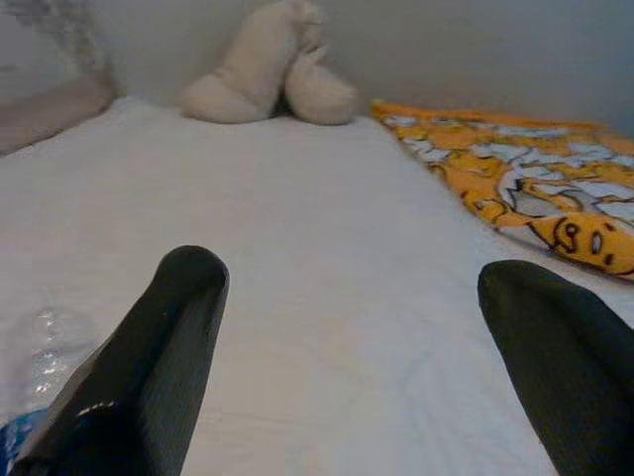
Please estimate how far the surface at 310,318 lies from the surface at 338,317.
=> 0.028 m
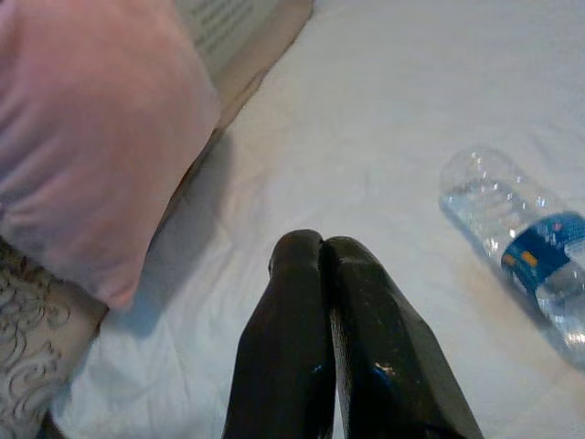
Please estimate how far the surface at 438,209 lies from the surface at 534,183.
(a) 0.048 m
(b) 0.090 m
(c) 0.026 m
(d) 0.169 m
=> b
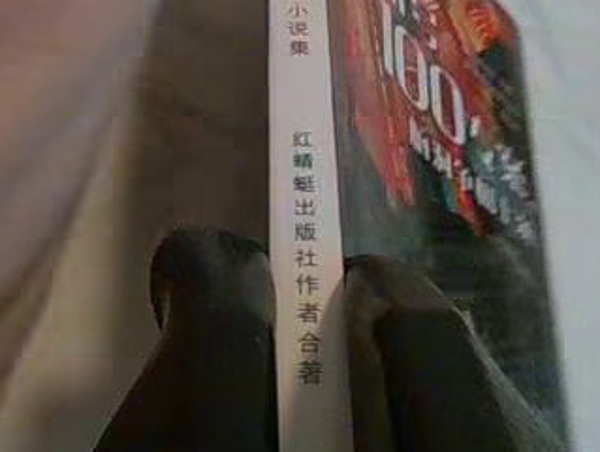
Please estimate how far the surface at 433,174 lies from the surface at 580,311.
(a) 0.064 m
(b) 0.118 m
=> a
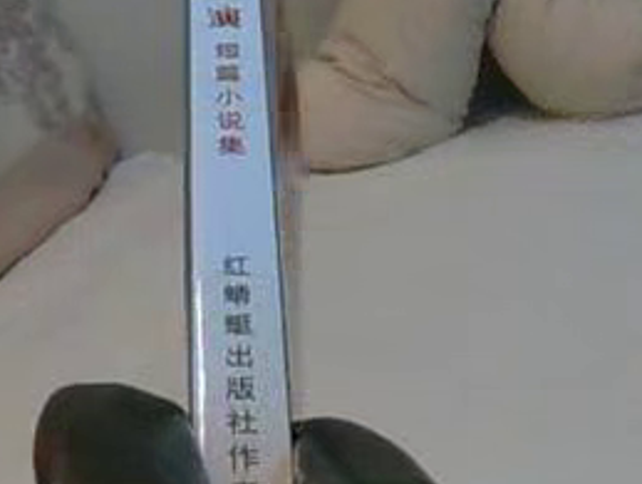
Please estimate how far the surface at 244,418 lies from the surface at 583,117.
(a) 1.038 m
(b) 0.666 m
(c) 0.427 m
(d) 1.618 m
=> a
